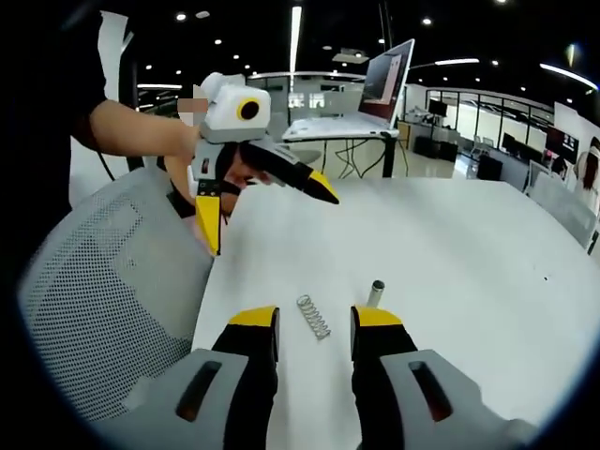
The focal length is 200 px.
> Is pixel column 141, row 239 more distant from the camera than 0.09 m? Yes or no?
Yes.
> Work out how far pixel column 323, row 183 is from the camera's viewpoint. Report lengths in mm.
235 mm.
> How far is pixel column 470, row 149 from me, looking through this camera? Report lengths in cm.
374.7 cm.
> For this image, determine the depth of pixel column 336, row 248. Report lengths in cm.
29.4 cm.
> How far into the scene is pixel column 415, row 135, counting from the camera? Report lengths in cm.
403.8 cm.
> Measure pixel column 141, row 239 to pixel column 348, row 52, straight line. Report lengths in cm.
577.9 cm.
